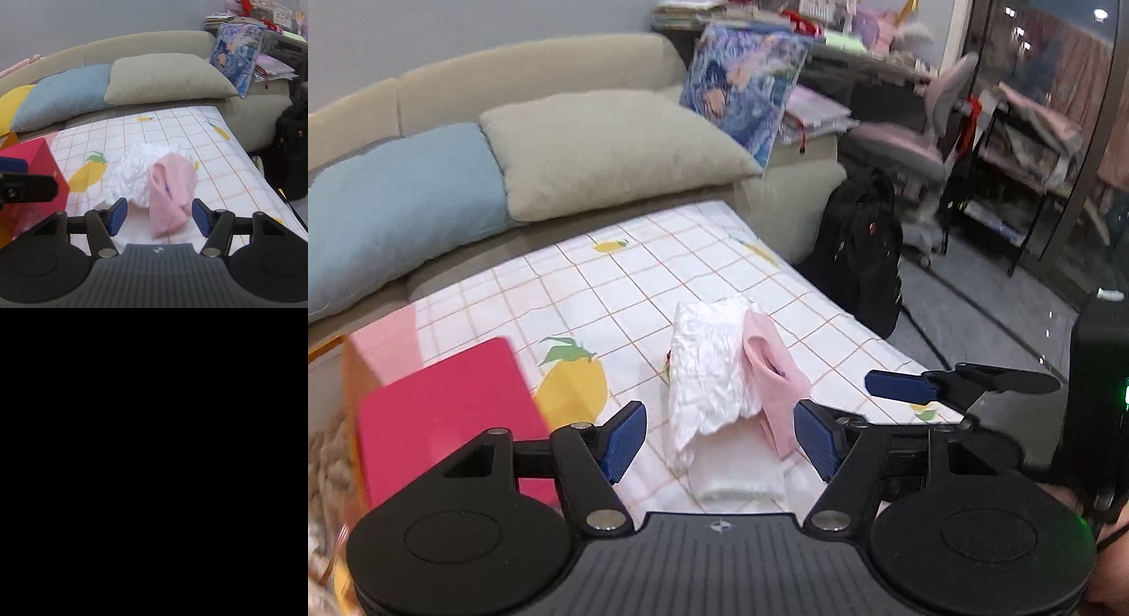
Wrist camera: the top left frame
From the camera, how far is the pink cloth seen at column 171, row 189? Round it.

23cm or so.

From the camera, how far is the surface at column 123, row 207? Round it.

12cm or so.

From the camera, how far is the surface at column 81, row 176? Round it.

34cm or so.

From the camera, how far is the surface at column 205, row 171? Round it.

32cm or so.

From the camera, how far is the surface at column 300, row 121? Round it.

57cm or so.

From the camera, how far is the surface at column 142, row 57? Round it.

71cm or so.

